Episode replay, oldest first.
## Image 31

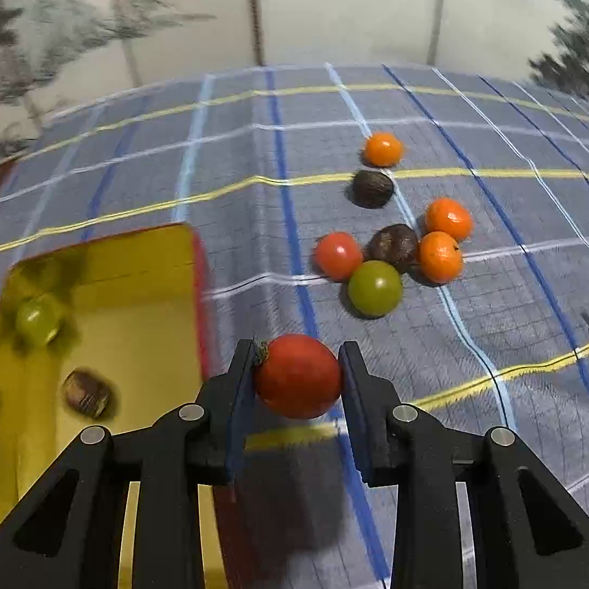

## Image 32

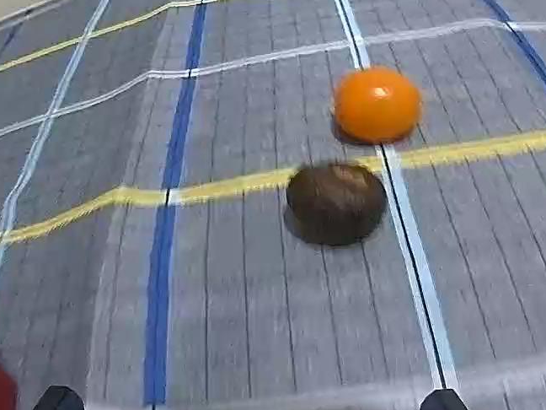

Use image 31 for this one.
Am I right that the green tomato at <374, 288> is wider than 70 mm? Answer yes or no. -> No.
